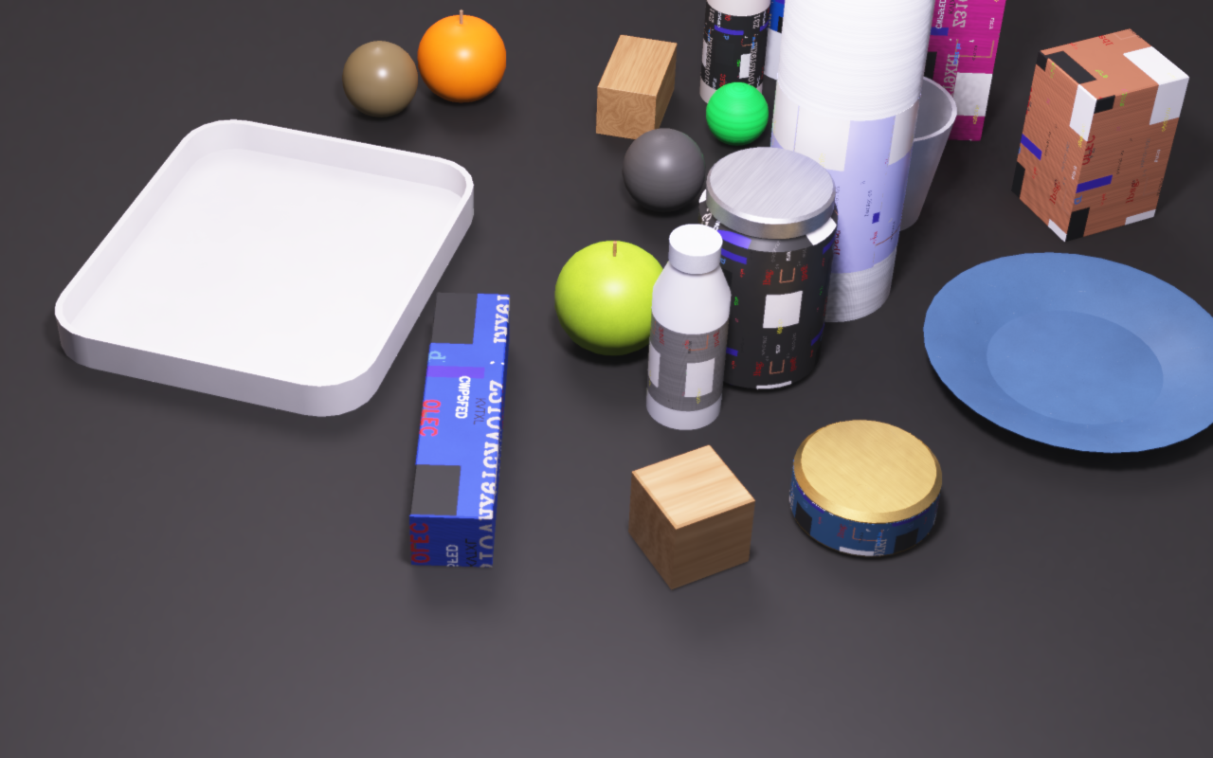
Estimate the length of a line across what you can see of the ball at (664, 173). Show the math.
Actual size ≈ 5.6 cm
Opposite edges: (664, 128), (664, 211)
Apparent size = 211 - 128 = 83 px
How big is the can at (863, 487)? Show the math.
Actual size ≈ 8.3 cm
Opposite edges: (793, 476), (938, 500)
Apparent size = √((938 - 793)² + (500 - 476)²) = 147 px
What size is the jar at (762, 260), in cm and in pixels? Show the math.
Actual size ≈ 14.7 cm
Opposite edges: (750, 389), (774, 148)
Apparent size = √((774 - 750)² + (389 - 148)²) = 242 px
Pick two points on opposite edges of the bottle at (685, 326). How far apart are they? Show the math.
Actual size ≈ 4.4 cm
Opposite edges: (651, 324), (726, 330)
Apparent size = √((726 - 651)² + (330 - 324)²) = 75 px
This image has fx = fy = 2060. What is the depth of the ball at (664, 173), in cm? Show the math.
Distance from the camera = focal length × actual size / apparent size = 2060 × 5.6 / 83 = 139.0 cm
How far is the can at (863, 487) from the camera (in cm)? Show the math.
Distance from the camera = focal length × actual size / apparent size = 2060 × 8.3 / 147 = 116.3 cm
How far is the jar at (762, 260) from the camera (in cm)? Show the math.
Distance from the camera = focal length × actual size / apparent size = 2060 × 14.7 / 242 = 125.1 cm
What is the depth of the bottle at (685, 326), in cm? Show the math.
Distance from the camera = focal length × actual size / apparent size = 2060 × 4.4 / 75 = 120.9 cm
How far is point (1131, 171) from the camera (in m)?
1.387
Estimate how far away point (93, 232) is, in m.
1.376
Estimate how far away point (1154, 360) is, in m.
1.304
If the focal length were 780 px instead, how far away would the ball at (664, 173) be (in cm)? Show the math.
Distance from the camera = focal length × actual size / apparent size = 780 × 5.6 / 83 = 52.6 cm
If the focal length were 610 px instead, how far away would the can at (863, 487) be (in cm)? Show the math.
Distance from the camera = focal length × actual size / apparent size = 610 × 8.3 / 147 = 34.4 cm
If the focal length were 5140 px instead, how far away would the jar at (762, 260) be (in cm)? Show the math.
Distance from the camera = focal length × actual size / apparent size = 5140 × 14.7 / 242 = 312.2 cm
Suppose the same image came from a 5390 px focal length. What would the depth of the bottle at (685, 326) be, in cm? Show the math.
Distance from the camera = focal length × actual size / apparent size = 5390 × 4.4 / 75 = 316.2 cm
